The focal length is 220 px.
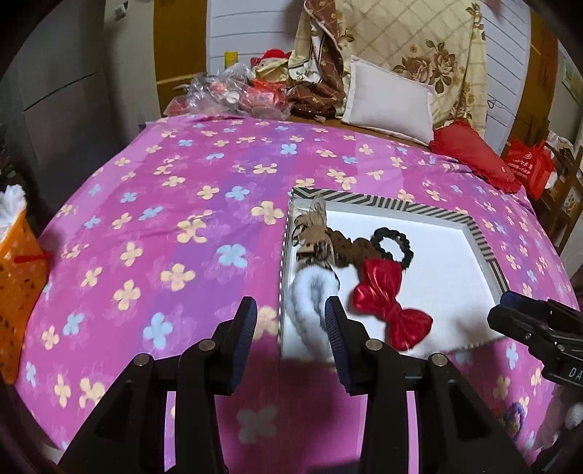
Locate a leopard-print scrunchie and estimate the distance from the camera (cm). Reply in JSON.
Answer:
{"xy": [350, 252], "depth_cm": 24.8}

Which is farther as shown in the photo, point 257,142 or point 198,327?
point 257,142

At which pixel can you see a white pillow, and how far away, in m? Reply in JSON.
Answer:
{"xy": [390, 98], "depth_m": 0.701}

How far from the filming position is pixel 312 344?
163mm

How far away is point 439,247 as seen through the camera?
0.30m

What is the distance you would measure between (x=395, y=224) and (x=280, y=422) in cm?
30.5

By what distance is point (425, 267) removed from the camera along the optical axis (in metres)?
0.27

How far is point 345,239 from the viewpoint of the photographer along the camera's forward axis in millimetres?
263

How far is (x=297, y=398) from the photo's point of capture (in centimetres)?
16.4

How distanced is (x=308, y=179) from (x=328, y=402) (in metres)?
0.34

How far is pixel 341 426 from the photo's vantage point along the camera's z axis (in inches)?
5.76

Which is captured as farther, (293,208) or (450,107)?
(450,107)

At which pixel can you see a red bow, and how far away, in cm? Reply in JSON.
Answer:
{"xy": [390, 306], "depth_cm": 20.6}

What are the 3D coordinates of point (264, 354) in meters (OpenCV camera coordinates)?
(-0.026, 0.102, 0.190)

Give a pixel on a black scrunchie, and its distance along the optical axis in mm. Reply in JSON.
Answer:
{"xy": [395, 243], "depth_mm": 294}

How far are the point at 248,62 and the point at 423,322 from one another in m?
1.18

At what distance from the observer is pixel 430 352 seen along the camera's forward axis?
190 millimetres

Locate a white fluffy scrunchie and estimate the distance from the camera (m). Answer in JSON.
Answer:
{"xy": [310, 295], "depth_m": 0.183}

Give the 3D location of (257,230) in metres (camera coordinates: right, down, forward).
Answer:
(-0.045, -0.020, 0.294)

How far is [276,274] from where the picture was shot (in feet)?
0.83

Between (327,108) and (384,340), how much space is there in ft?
2.64

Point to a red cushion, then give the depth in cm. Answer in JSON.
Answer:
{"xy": [474, 153], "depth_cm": 56.8}

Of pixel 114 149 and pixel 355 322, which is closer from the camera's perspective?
pixel 355 322
